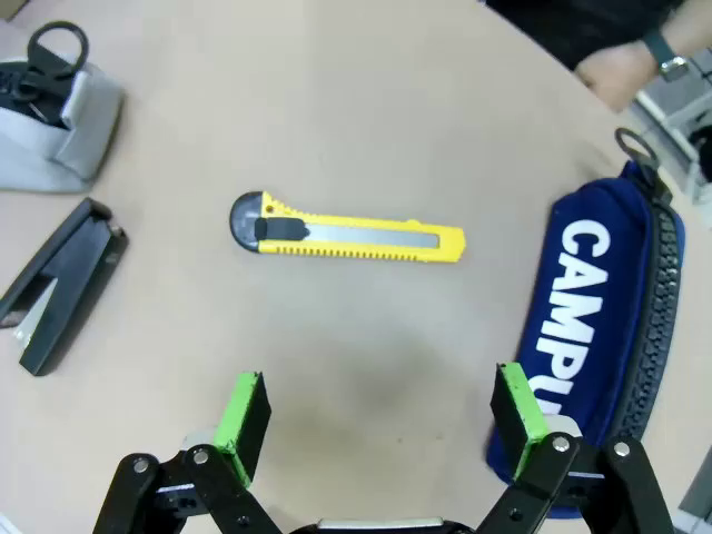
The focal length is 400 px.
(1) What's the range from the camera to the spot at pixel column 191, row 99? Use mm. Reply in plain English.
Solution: The spot at pixel column 191, row 99 is at a depth of 248 mm.
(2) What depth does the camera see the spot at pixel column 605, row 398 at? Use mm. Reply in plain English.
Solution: The spot at pixel column 605, row 398 has a depth from the camera of 184 mm.
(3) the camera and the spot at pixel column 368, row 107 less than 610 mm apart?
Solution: yep
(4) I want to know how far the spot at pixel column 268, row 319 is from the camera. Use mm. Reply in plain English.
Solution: From the lens, the spot at pixel column 268, row 319 is about 241 mm away.
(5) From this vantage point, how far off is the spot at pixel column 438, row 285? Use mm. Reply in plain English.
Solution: The depth of the spot at pixel column 438, row 285 is 255 mm.
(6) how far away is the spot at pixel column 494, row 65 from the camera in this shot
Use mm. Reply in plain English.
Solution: The estimated depth of the spot at pixel column 494, row 65 from the camera is 278 mm.
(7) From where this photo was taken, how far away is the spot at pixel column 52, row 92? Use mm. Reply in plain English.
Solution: Looking through the camera, the spot at pixel column 52, row 92 is about 162 mm away.
